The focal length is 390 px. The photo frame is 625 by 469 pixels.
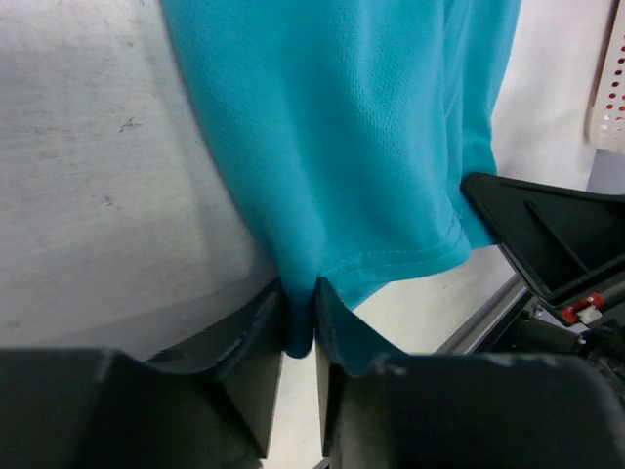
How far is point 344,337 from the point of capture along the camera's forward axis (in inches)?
3.39

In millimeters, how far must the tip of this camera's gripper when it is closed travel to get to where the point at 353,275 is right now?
24

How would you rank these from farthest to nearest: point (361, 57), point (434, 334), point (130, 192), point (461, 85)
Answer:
point (434, 334)
point (461, 85)
point (361, 57)
point (130, 192)

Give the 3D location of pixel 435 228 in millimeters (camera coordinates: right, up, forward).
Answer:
(52, 5, 161)

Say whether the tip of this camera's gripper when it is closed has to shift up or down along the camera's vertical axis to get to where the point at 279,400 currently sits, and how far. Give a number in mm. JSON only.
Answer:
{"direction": "down", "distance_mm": 54}

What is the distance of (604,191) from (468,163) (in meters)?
0.506

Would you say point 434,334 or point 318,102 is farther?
point 434,334

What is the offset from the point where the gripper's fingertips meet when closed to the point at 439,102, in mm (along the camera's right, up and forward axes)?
(60, 76, 14)

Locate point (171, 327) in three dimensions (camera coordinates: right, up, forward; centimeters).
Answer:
(-4.3, -2.7, 11.8)

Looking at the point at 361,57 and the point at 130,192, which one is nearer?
the point at 130,192

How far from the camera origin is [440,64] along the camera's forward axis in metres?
0.152

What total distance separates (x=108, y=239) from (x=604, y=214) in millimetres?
241

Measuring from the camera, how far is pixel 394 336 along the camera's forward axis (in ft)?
0.766

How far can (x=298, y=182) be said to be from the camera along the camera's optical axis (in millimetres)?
126

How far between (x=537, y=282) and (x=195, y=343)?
19.5 centimetres

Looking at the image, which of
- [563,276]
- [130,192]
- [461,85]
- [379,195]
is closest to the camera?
[130,192]

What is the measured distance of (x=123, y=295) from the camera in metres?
0.104

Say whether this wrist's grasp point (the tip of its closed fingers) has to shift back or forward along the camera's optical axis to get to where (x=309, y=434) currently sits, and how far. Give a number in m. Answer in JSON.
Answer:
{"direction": "forward", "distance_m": 0.045}

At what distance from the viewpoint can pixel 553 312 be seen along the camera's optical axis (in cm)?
21.3

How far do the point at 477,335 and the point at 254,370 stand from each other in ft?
1.043

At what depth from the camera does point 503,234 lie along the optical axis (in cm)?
22.0

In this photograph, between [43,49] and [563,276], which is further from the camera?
[563,276]

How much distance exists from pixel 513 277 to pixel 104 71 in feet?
1.337

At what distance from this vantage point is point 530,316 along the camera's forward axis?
41.8 centimetres

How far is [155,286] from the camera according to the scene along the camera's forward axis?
110 millimetres

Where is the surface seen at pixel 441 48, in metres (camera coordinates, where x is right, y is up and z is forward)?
(0.051, 0.074, 0.148)

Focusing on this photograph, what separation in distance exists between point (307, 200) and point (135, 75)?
0.206 ft
